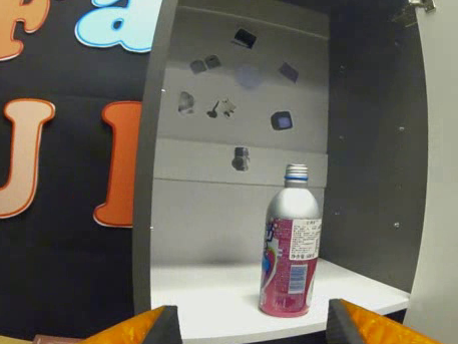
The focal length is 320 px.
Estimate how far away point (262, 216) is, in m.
0.592
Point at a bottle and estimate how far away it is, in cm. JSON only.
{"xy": [293, 222], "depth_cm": 33.7}
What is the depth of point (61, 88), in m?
0.623
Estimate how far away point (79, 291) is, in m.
0.611
